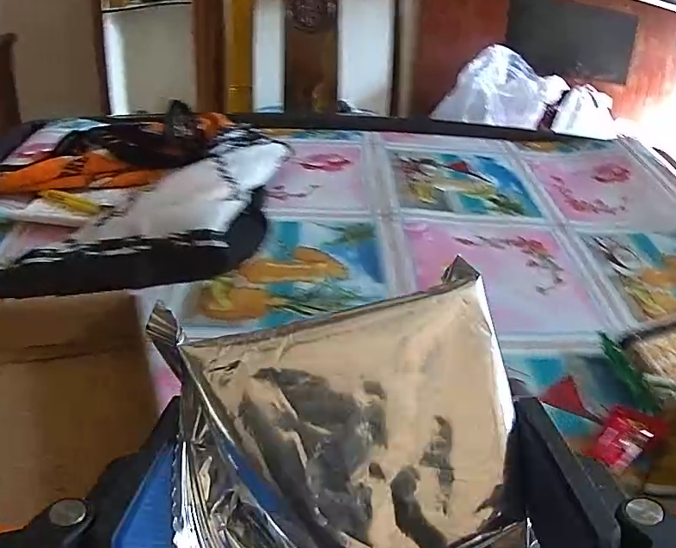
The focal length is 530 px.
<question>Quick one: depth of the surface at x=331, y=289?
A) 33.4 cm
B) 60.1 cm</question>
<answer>A) 33.4 cm</answer>
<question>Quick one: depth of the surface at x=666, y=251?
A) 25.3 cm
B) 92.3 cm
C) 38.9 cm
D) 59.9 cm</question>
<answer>C) 38.9 cm</answer>
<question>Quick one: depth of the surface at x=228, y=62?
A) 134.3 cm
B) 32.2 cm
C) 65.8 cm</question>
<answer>A) 134.3 cm</answer>
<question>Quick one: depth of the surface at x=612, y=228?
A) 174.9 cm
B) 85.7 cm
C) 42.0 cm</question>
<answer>C) 42.0 cm</answer>
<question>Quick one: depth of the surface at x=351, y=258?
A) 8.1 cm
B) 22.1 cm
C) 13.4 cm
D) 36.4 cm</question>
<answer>D) 36.4 cm</answer>
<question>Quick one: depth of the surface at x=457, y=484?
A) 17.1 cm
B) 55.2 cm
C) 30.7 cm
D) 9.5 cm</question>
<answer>D) 9.5 cm</answer>
